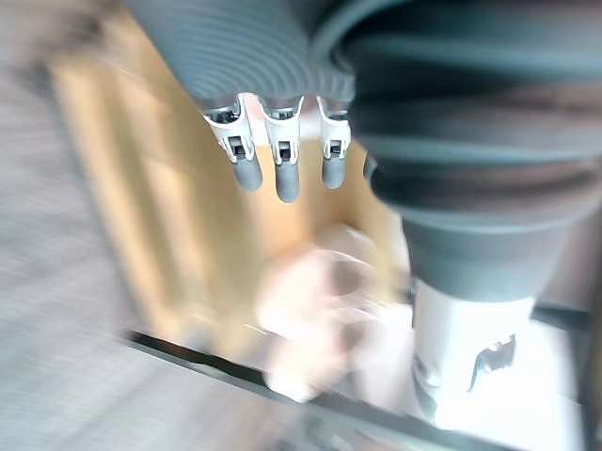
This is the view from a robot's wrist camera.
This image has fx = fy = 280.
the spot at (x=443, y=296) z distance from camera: 0.096 m
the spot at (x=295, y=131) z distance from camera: 0.130 m
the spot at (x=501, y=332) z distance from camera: 0.103 m
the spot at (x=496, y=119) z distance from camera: 0.044 m
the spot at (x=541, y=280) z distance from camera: 0.086 m
